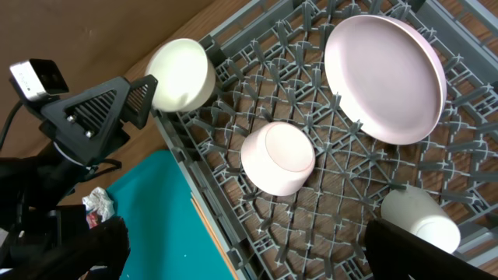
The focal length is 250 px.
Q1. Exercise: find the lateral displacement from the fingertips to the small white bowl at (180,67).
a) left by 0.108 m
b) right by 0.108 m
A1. a

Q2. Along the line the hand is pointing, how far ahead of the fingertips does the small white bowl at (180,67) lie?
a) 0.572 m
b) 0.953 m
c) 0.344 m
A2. c

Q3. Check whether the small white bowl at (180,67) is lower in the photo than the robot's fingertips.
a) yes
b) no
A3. b

